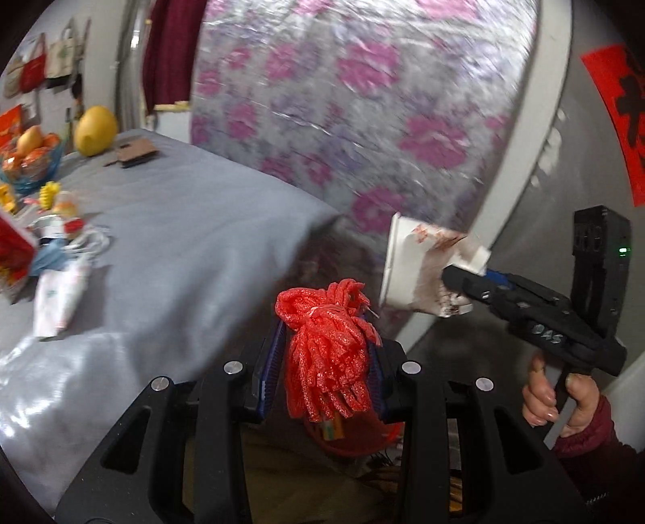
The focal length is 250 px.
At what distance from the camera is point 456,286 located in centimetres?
16.6

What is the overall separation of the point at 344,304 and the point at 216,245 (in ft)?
0.541

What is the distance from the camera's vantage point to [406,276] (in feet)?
0.582

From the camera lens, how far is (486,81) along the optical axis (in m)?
0.239

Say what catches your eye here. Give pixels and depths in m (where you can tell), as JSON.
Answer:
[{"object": "floral purple-and-pink plastic sheet", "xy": [363, 101], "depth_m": 0.369}, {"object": "grey tablecloth", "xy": [182, 226], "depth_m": 0.249}, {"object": "bunched red foam-mesh netting", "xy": [329, 347]}]

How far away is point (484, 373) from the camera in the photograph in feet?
2.012

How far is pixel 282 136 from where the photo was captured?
50.4 cm

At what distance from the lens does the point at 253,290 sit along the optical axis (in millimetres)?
224

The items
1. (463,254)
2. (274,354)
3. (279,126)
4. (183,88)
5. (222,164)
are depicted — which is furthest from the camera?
(183,88)

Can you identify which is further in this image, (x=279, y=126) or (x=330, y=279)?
(x=330, y=279)

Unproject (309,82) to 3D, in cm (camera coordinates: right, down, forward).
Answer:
(-2.8, -35.0, 40.4)

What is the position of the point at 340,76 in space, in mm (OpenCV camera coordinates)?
(30, -334, 369)

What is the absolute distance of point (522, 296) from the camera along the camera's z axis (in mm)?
119

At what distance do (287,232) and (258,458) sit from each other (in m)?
0.248

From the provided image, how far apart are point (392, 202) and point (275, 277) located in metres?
0.279

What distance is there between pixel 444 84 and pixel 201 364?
46.7cm

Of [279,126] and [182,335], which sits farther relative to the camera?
[279,126]

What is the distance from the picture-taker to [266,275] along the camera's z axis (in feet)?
0.772
